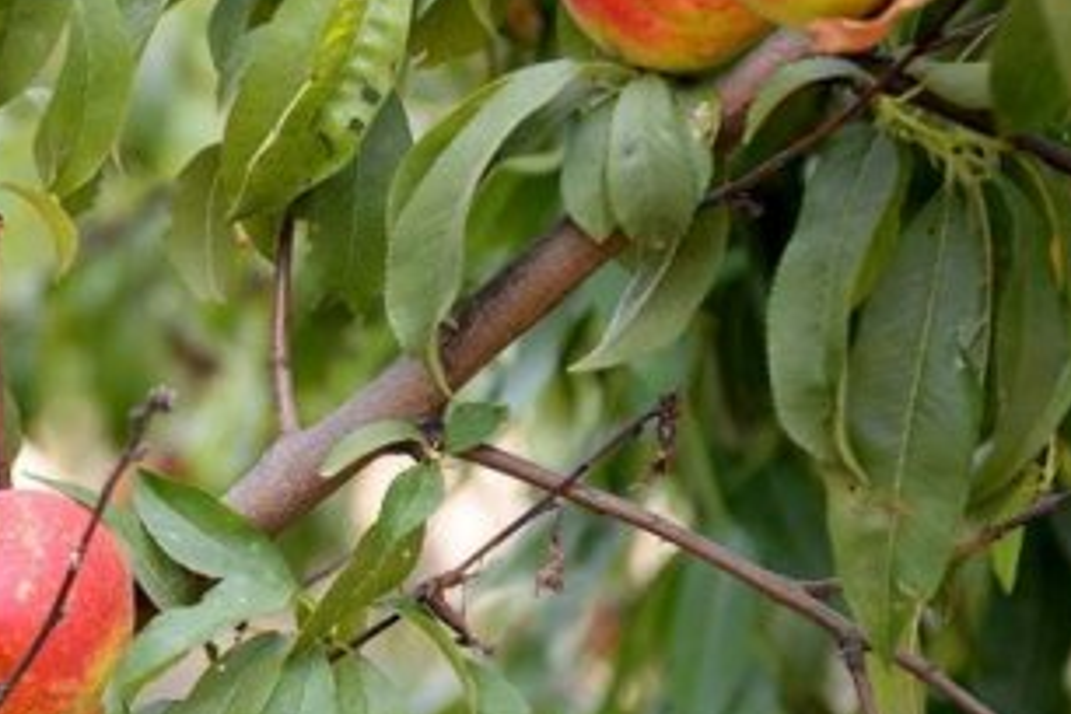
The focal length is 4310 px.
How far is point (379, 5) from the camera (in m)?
1.116
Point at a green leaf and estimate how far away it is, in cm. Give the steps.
Position in the image: (911, 418)
Opposite edges: (880, 649), (950, 187)
Size in pixels = sqrt((950 - 880)**2 + (649 - 187)**2) = 467 px
Physical size ~ 11.6 cm
Depth = focal length * physical size / size in pixels = 4310 * 11.6 / 467 = 107.1 cm
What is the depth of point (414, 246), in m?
1.086
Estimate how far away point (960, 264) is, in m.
1.077
